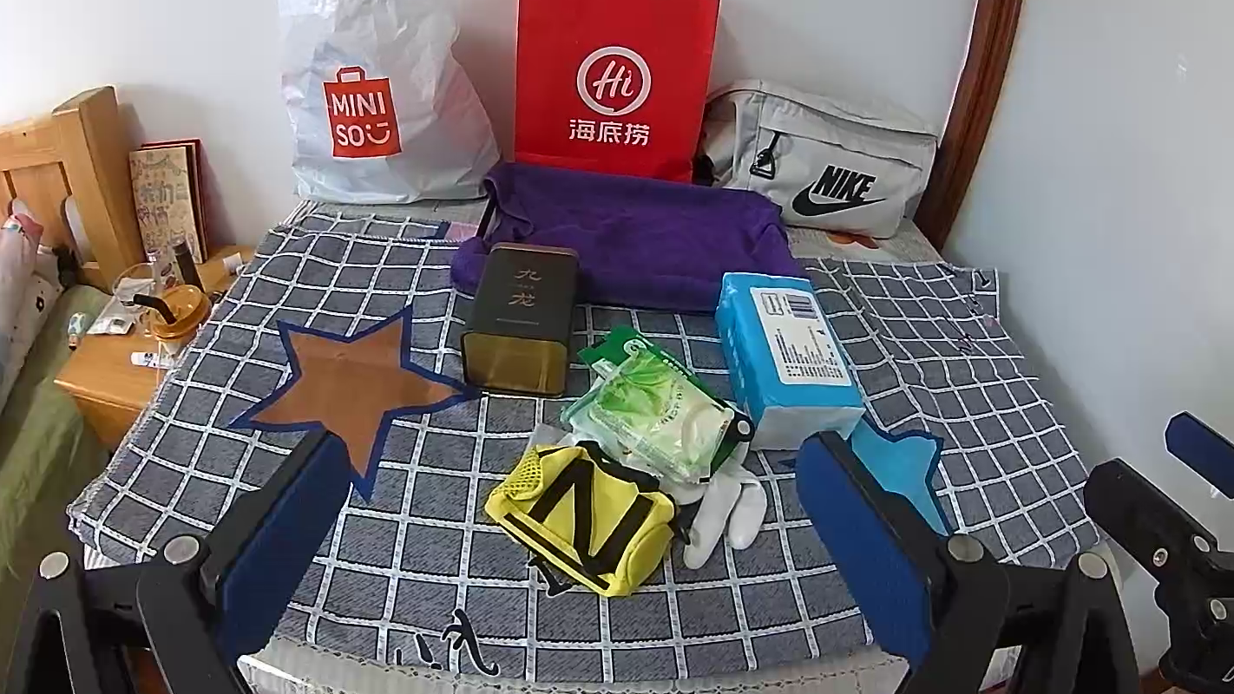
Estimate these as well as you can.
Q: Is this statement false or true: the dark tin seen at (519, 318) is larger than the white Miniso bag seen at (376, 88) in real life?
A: false
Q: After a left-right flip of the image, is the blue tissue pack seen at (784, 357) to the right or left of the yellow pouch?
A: left
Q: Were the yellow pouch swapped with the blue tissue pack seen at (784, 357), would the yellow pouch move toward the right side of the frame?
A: yes
